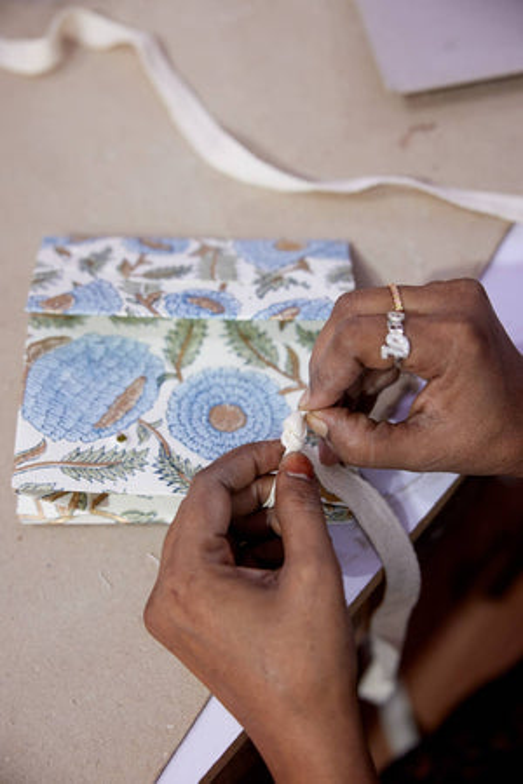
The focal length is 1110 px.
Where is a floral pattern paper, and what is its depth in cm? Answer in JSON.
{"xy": [161, 366], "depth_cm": 50.6}
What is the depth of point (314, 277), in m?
0.529
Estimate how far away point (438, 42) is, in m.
0.654
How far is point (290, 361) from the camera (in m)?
0.510
